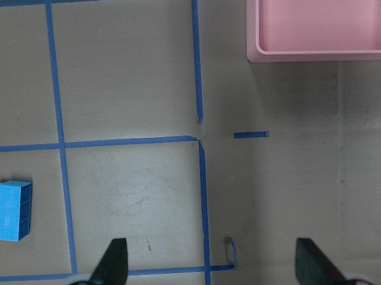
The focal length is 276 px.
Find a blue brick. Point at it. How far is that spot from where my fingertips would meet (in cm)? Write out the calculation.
Where the fingertips would meet: at (213, 242), depth ≈ 16.0 cm
Blue brick: at (15, 211), depth ≈ 45.3 cm
Ahead = object depth − fingertip depth = 45.3 − 16.0 = 29.3 cm
Right of the fingertips ≈ -30.4 cm
Down from the fingertips ≈ 5.4 cm
Total distance = √(ahead² + right² + down²) = √(29.3² + (-30.4)² + 5.4²) = 42.6 cm
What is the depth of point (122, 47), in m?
0.459
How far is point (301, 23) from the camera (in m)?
0.452
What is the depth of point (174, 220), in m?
0.489
